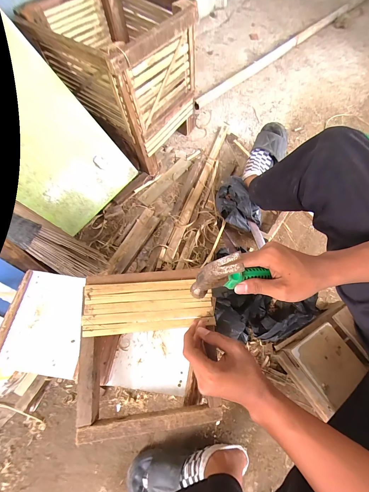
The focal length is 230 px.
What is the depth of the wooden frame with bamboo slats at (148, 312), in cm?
37.6
